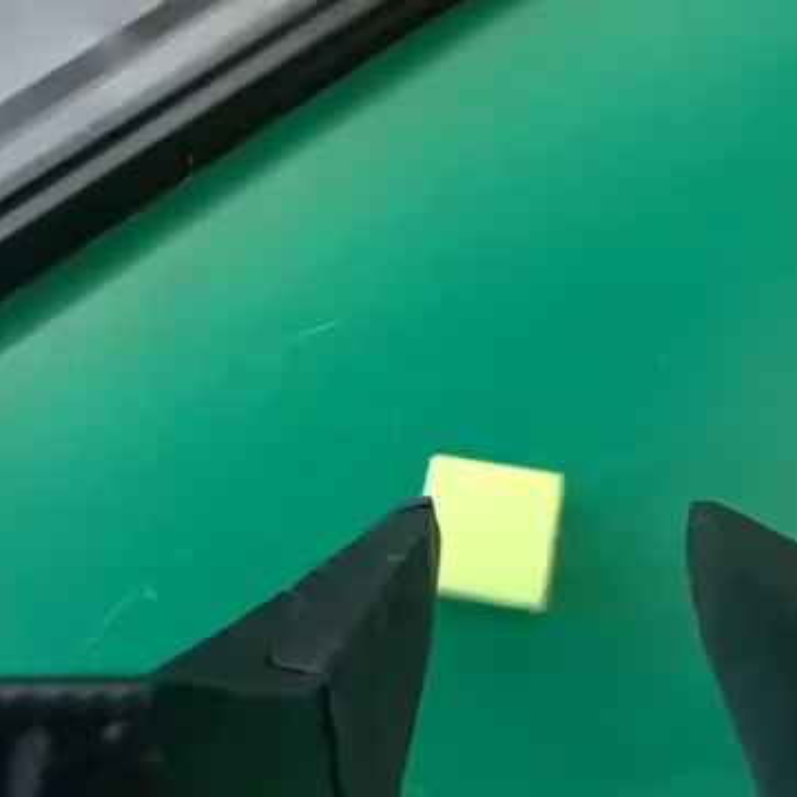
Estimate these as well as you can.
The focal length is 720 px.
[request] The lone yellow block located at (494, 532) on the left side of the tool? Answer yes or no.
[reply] yes
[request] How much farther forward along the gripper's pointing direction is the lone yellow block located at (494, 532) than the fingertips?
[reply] Looks like 0.041 m.
